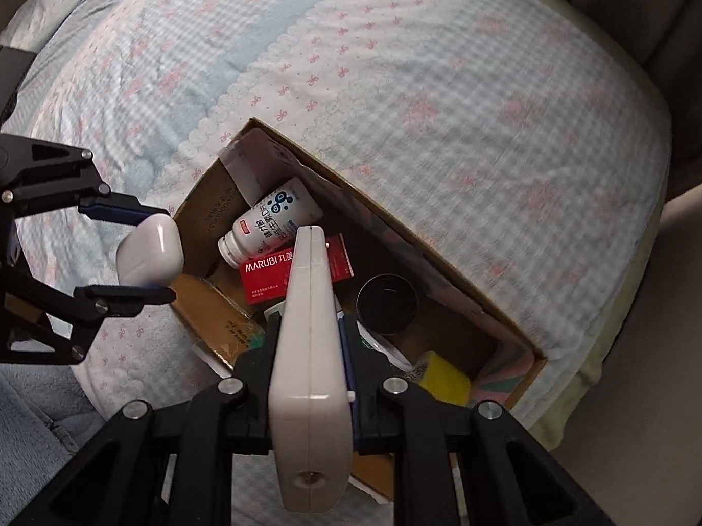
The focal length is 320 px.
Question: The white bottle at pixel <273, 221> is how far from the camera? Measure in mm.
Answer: 290

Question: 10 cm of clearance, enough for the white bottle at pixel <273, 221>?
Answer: yep

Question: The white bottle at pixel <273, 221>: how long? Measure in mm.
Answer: 106

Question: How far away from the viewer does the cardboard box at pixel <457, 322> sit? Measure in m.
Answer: 0.276

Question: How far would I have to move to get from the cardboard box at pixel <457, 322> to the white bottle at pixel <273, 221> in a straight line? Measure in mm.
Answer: 203

